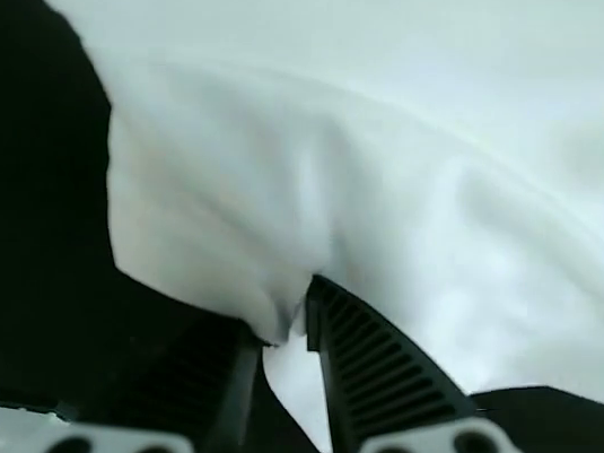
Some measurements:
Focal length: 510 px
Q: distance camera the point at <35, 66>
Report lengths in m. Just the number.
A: 0.115
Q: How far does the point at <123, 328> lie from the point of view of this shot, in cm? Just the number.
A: 17.5
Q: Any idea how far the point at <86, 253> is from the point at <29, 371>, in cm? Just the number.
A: 8.1
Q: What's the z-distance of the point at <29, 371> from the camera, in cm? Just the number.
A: 20.4
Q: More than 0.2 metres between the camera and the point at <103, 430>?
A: no
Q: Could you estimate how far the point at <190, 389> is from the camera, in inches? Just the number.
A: 3.7
